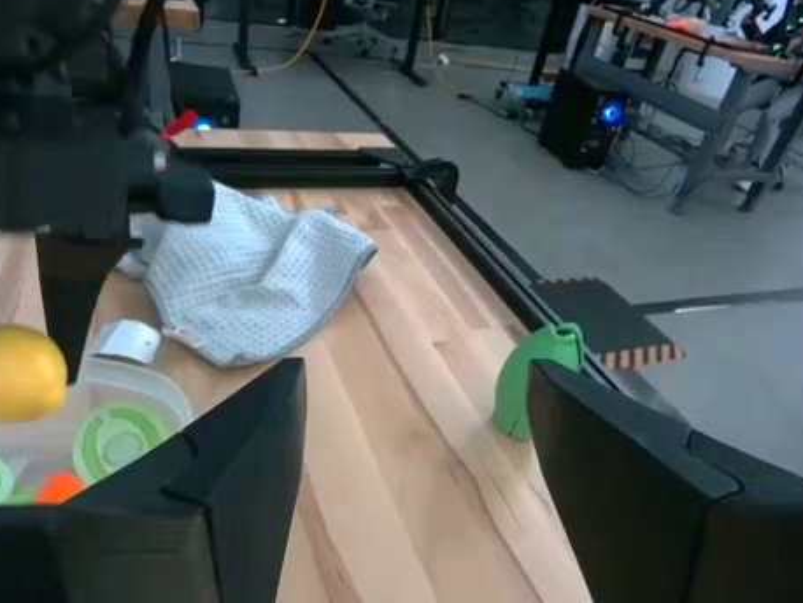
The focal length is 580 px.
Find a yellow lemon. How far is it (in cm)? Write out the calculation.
Position in the image: (13, 368)
Edges: (10, 326), (10, 421)
Size in pixels = 421 − 326 = 95 px
Physical size ≈ 4.0 cm
Distance from the camera = focal length × physical size ÷ size in pixels = 580 × 4.0 ÷ 95 = 24.4 cm
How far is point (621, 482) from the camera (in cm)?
7.6
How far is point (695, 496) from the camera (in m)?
0.062
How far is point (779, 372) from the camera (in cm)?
214.7
